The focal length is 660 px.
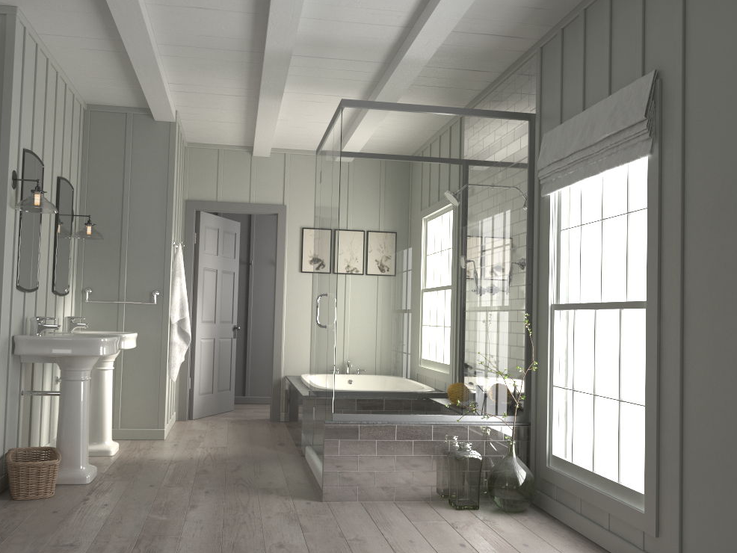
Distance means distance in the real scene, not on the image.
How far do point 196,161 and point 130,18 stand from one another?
3.01 metres

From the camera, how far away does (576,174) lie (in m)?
3.56

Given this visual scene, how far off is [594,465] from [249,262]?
536cm

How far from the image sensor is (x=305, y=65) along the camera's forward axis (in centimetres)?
454

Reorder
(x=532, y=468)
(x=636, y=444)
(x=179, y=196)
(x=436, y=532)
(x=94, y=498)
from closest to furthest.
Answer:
(x=636, y=444) → (x=436, y=532) → (x=94, y=498) → (x=532, y=468) → (x=179, y=196)

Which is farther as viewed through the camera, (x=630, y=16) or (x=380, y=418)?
(x=380, y=418)

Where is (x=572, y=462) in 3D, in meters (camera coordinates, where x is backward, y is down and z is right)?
(-3.55, 0.99, 1.08)

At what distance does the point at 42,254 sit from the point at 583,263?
135 inches

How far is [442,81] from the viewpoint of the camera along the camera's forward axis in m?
4.83

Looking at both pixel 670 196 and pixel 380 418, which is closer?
pixel 670 196

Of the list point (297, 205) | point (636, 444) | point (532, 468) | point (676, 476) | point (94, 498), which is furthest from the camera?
point (297, 205)

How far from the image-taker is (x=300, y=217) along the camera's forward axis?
22.2ft

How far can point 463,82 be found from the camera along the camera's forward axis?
484cm

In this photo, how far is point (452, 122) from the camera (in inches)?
161

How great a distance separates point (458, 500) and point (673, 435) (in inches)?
53.4

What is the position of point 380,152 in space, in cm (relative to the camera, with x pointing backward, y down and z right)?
(-399, -74, 7)

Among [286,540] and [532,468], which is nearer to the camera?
[286,540]

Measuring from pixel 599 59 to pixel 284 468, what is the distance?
3193mm

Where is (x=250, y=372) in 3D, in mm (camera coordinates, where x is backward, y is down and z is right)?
(-7850, 1155, -1426)

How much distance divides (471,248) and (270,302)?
4.31 m

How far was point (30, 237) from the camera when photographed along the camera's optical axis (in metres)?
4.02

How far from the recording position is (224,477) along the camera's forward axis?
13.8 feet

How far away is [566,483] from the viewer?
3.56 m
